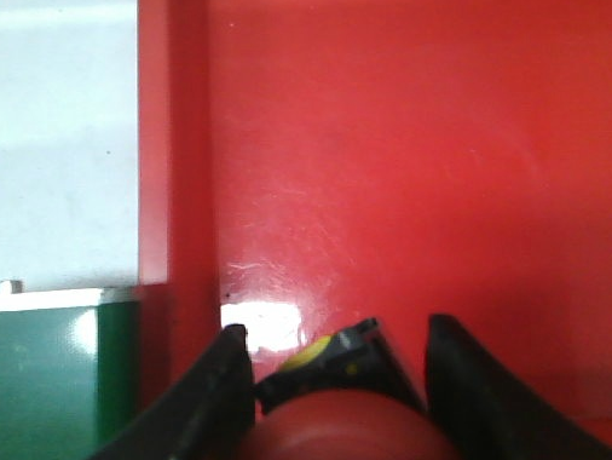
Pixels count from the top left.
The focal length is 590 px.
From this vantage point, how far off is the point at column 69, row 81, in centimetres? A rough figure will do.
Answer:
28 centimetres
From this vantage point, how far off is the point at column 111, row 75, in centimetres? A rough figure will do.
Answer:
28 centimetres
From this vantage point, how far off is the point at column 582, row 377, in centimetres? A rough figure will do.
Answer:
24 centimetres
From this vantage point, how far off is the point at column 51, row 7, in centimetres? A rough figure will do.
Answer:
29 centimetres
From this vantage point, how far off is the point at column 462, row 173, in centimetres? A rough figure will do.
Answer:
26 centimetres
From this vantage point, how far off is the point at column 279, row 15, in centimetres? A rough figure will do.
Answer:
27 centimetres
